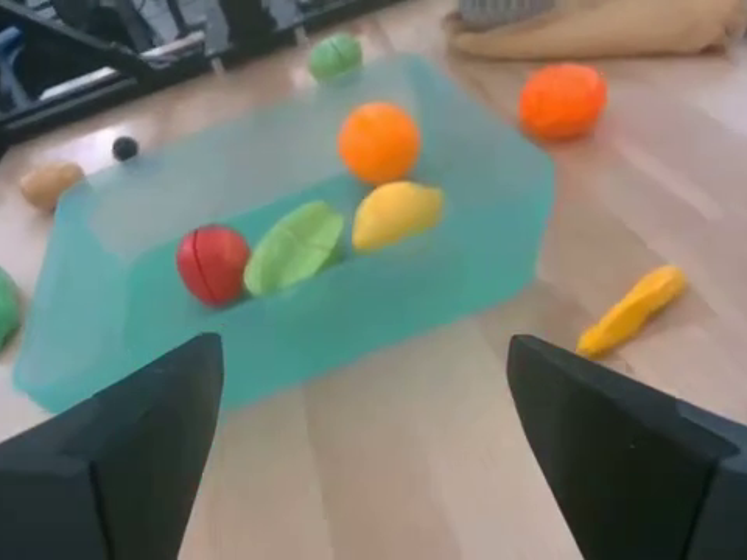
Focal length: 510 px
The distance between the lens and the yellow lemon at column 397, row 212 is twenty-seven centimetres.
The horizontal offset in the image from the tool tip to the yellow lemon at column 397, row 212 is three centimetres to the right.
Along where the gripper points, the separation between its tips and the orange at column 380, row 134 is twenty-four centimetres.
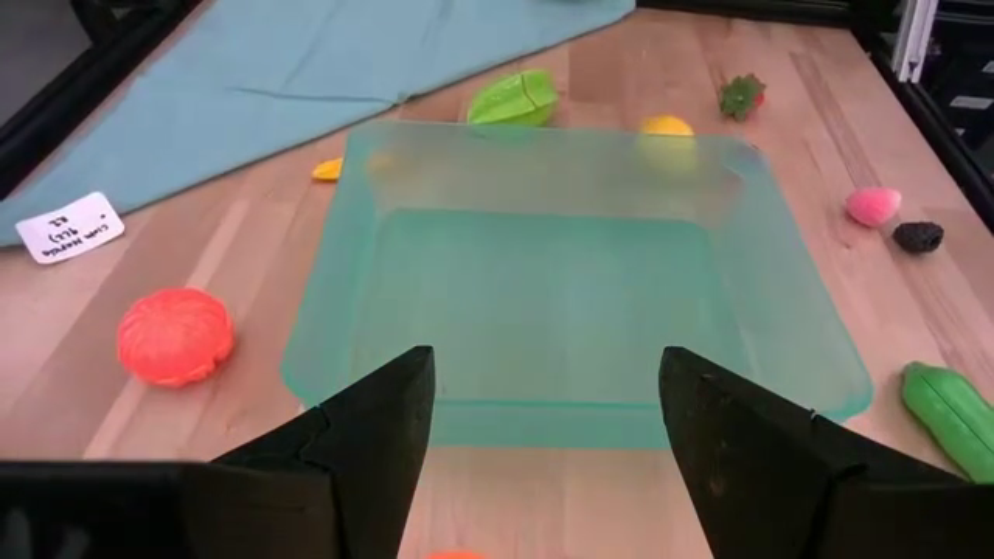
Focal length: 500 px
The distance between the lens and the red ball at column 177, row 328 is twenty-five centimetres.
The horizontal offset in the image from the tool tip to the red ball at column 177, row 328 is seventeen centimetres to the left.
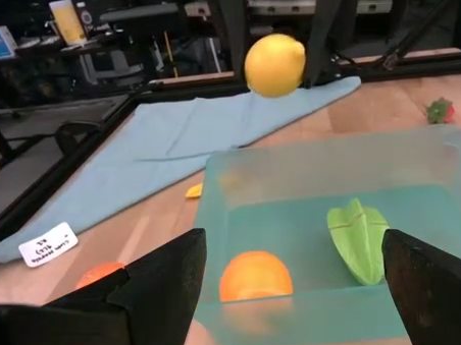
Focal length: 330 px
The distance between the lens and the orange ball at column 255, row 279 is twenty-two centimetres.
The horizontal offset in the image from the tool tip to the orange ball at column 255, row 279 is two centimetres to the left.
